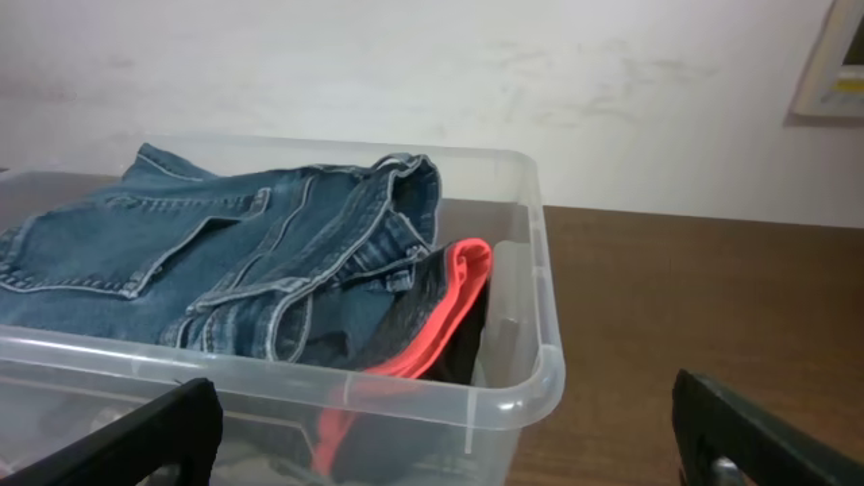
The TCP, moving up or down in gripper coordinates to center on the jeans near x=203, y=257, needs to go 4.6 cm down.
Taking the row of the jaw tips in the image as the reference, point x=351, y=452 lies below it.
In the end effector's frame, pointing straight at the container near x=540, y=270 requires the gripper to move down.
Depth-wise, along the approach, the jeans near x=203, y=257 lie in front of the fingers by 16.2 cm.
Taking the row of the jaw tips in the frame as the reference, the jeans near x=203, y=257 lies above it.
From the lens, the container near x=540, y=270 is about 20.9 cm away.
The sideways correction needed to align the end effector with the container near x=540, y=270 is 5.3 cm right.
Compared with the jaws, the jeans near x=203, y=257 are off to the left.
